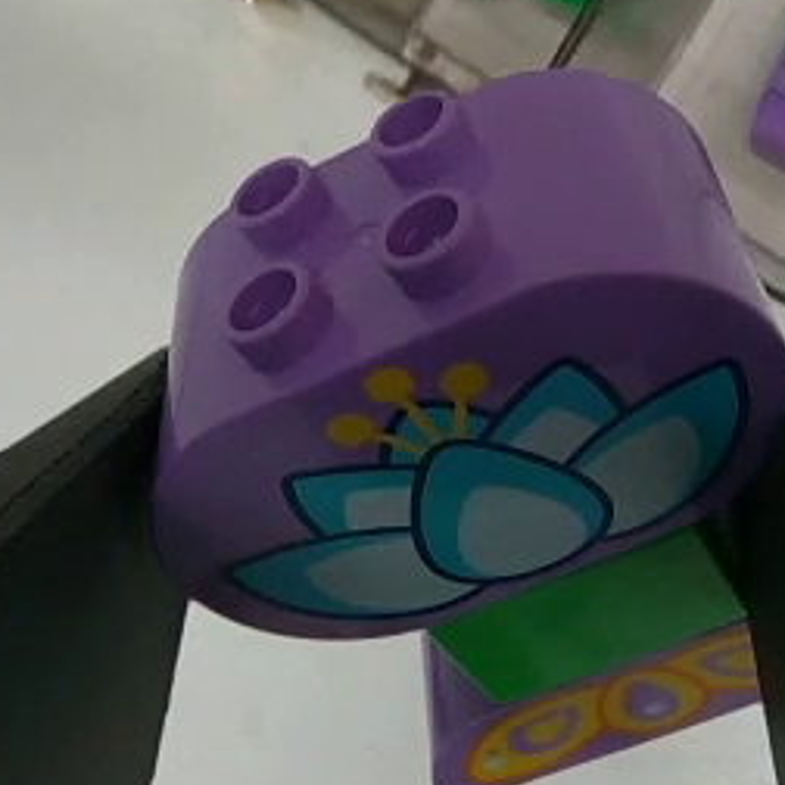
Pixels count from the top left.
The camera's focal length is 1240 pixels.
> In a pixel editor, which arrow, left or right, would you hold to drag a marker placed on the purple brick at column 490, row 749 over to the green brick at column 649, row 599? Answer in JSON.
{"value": "right"}
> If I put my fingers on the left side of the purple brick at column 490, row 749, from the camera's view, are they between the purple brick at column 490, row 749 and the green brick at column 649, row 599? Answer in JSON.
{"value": "no"}
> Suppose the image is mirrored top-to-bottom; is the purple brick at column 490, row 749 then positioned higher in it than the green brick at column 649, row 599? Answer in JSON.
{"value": "yes"}
